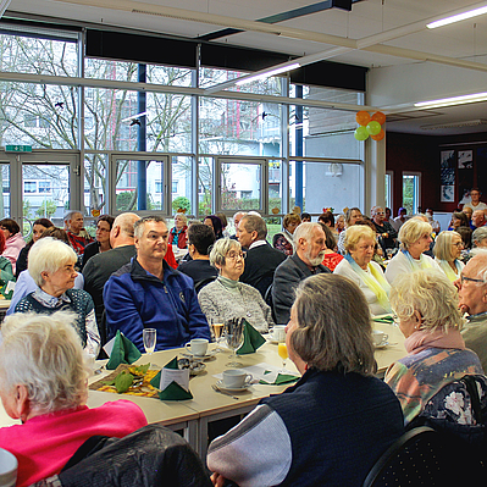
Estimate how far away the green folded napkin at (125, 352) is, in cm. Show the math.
Endpoints: (118, 330), (118, 366)
True size ≈ 17.0 cm
Size in the image = 366 − 330 = 36 px
Focal length ≈ 560 px
Depth = focal length × true size / size in the image = 560 × 17.0 / 36 = 264.4 cm
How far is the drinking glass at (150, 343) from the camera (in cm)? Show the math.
Endpoints: (149, 328), (150, 354)
True size ≈ 13.0 cm
Size in the image = √((150 − 149)² + (354 − 328)²) = 26 px
Depth = focal length × true size / size in the image = 560 × 13.0 / 26 = 280.0 cm
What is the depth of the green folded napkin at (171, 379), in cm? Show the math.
Endpoints: (175, 356), (175, 400)
True size ≈ 17.4 cm
Size in the image = 400 − 356 = 44 px
Depth = focal length × true size / size in the image = 560 × 17.4 / 44 = 221.5 cm
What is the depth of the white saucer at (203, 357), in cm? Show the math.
Endpoints: (181, 354), (216, 357)
True size ≈ 18.0 cm
Size in the image = √((216 − 181)² + (357 − 354)²) = 35 px
Depth = focal length × true size / size in the image = 560 × 18.0 / 35 = 288.0 cm
